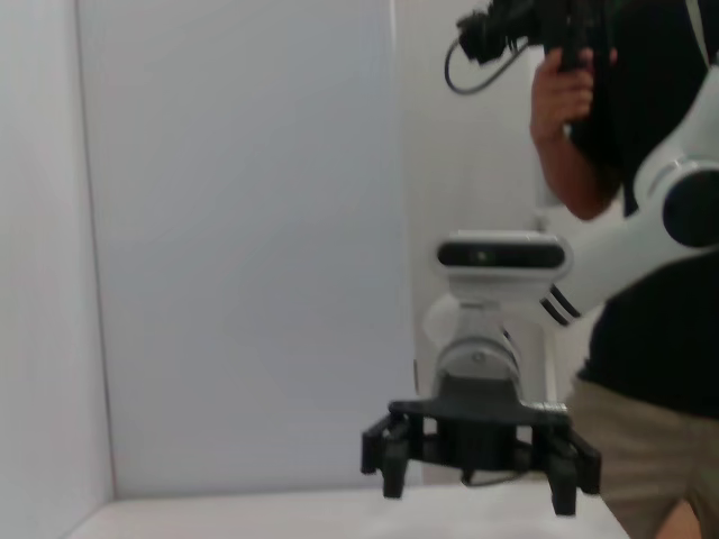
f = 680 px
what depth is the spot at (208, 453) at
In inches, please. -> 33.7 in.
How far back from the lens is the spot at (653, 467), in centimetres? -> 87.6 cm.
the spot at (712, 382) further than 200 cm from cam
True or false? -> False.
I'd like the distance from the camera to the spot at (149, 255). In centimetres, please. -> 85.2 cm.
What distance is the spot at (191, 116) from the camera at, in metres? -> 0.835 m.
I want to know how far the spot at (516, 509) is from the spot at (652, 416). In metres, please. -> 0.258 m.
